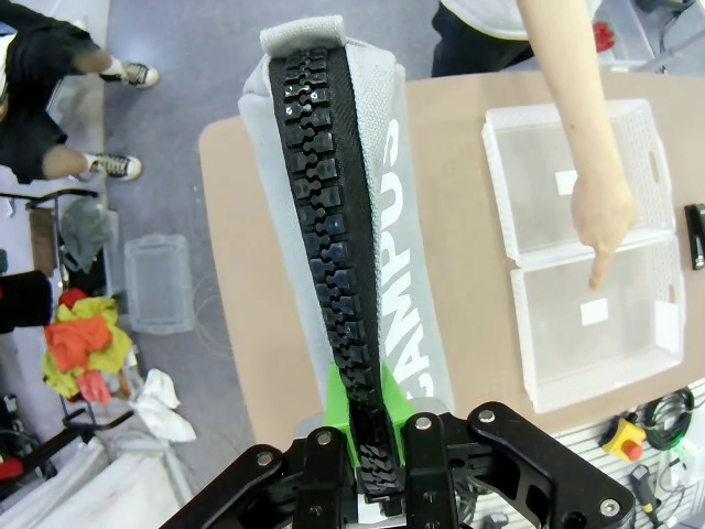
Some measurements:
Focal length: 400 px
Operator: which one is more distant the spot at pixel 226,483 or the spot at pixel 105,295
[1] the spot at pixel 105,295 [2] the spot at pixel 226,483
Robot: 1
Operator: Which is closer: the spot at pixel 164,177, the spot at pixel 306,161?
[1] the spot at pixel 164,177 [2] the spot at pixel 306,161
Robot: 2
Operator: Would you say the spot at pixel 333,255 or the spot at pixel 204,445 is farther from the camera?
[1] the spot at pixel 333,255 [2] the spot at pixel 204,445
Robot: 2
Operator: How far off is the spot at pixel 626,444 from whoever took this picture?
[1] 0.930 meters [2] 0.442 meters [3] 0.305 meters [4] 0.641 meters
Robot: 4
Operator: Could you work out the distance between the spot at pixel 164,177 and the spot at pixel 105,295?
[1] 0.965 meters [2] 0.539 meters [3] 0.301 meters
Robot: 2
